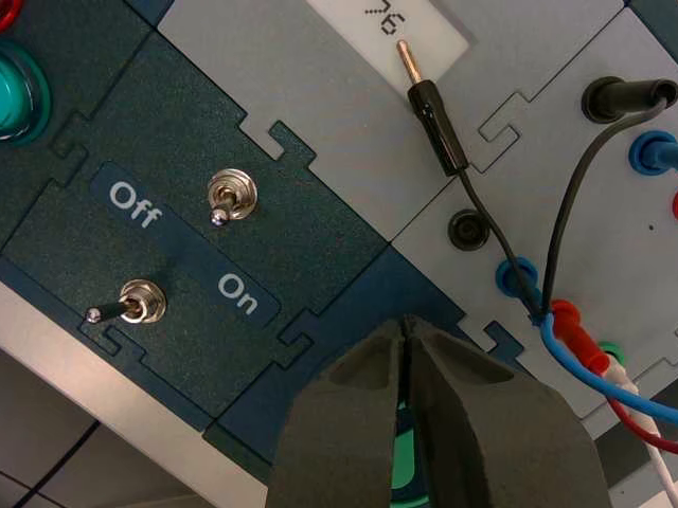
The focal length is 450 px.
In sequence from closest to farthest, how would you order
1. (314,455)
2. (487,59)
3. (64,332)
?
(314,455) → (487,59) → (64,332)

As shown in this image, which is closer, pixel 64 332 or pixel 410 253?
pixel 410 253

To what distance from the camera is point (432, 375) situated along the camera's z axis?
0.10 meters

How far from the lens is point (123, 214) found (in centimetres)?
16.0

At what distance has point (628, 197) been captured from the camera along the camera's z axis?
0.447 ft

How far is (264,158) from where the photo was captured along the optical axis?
14.9cm

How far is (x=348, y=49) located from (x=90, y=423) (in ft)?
1.67

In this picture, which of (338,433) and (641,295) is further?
(641,295)

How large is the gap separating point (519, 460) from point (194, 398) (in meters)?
0.14

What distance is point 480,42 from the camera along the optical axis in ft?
0.43

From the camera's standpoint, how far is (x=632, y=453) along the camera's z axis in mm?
163

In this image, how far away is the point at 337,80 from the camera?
0.14m

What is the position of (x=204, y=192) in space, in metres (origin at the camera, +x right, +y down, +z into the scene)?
(-0.044, -0.021, 0.154)

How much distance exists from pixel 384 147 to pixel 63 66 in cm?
10.5

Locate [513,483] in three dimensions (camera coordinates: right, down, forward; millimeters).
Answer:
(27, 36, 68)

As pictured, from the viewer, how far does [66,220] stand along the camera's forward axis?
0.538ft

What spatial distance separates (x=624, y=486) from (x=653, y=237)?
0.10m

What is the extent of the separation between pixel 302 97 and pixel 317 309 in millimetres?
71

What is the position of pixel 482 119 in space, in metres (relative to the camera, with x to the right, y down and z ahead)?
(0.045, -0.042, 0.136)

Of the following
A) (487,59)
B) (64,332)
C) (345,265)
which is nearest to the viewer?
(487,59)

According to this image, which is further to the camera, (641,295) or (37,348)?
(37,348)

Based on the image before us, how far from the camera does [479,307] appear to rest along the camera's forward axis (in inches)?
6.04

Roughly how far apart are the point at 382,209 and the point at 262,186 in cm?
4.1
